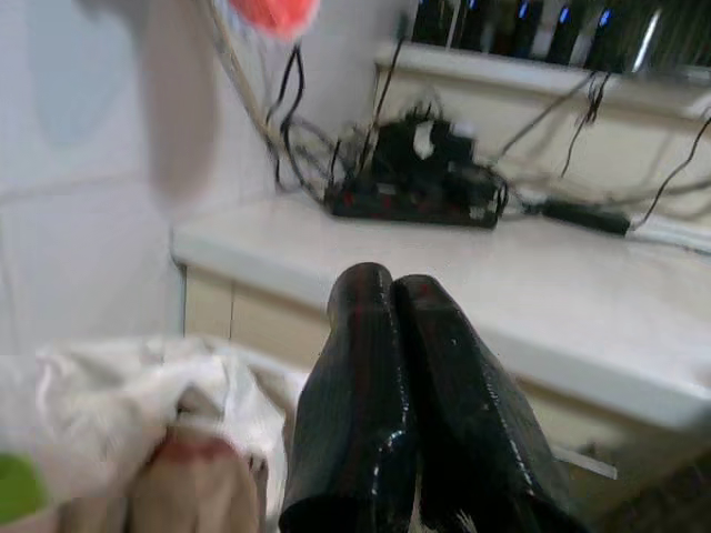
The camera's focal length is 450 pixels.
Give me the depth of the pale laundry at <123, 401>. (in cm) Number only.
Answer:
28
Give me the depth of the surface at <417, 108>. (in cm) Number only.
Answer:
82
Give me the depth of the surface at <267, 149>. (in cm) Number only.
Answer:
56
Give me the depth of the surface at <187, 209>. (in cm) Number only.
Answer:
46
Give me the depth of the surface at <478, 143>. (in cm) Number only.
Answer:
78
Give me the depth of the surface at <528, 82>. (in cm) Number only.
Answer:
74
